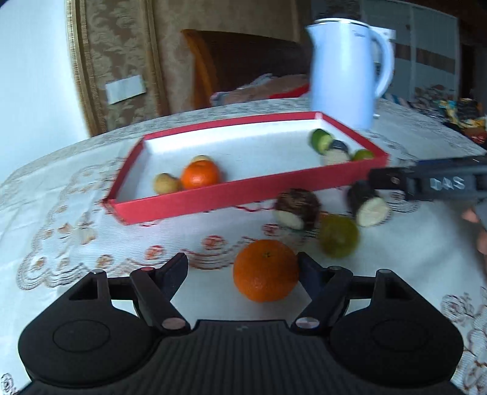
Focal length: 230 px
**If a function returns true when its first argument is nearer the camera, does `check(the orange near column 266, row 269, the white electric kettle)` return true?**
yes

**To bring the camera into contact with one of the orange near column 266, row 269 or the white electric kettle, which needs less travel?**
the orange

**Moving the white electric kettle the least distance sideways to touch a side border, which border, left or right, would it touch?**
right

**Between the claim that the white electric kettle is further left than the orange near column 266, row 269 and the claim that the orange near column 266, row 269 is further left than the white electric kettle, which is mistaken, the first claim or the second claim?**
the first claim

**A scanner reads this picture one horizontal line at a time, beginning with the bottom line. Which of the white electric kettle or the orange near column 266, row 269 does it reach first?**
the orange

